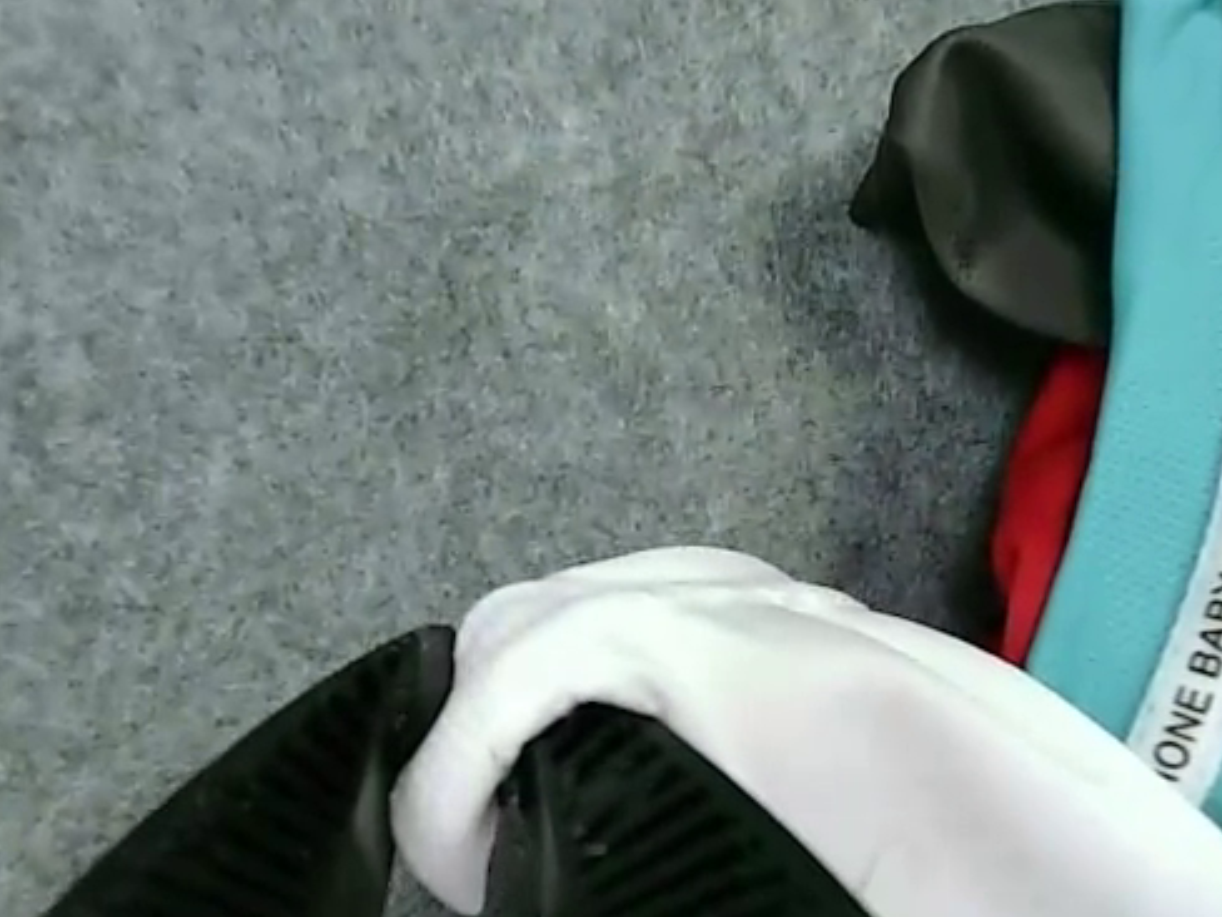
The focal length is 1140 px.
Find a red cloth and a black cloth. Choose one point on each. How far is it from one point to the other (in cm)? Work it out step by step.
Red cloth: at (1042, 494), depth: about 16.4 cm
Black cloth: at (1000, 154), depth: about 16.8 cm
Gap in the image plane: about 5.0 cm
Depth gap = 16.8 - 16.4 = 0.4 cm
Distance = sqrt(gap in the image plane^2 + depth gap^2) = sqrt(5.0^2 + 0.4^2) = 5.0 cm
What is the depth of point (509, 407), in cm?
17.8
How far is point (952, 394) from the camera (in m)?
0.194
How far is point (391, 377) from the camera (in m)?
0.174
